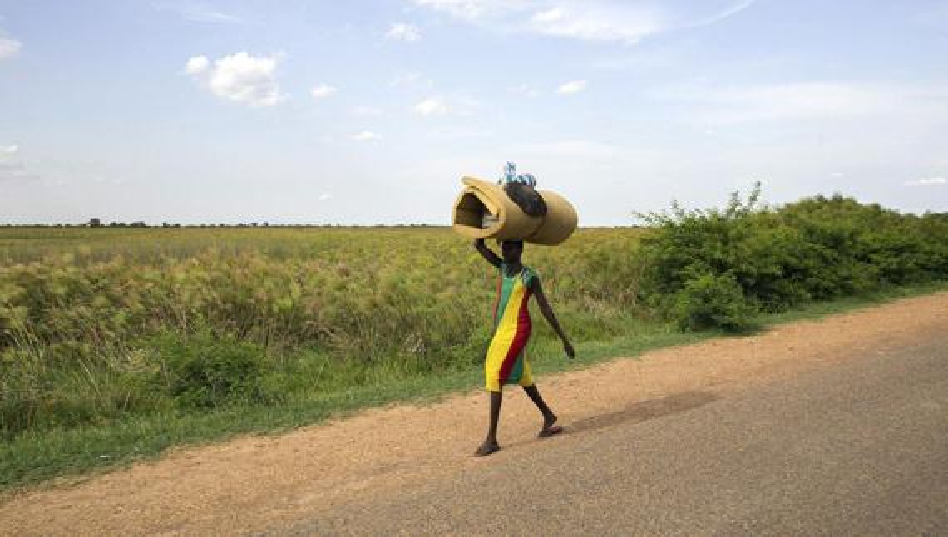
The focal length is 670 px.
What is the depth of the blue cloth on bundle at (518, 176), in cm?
561.7
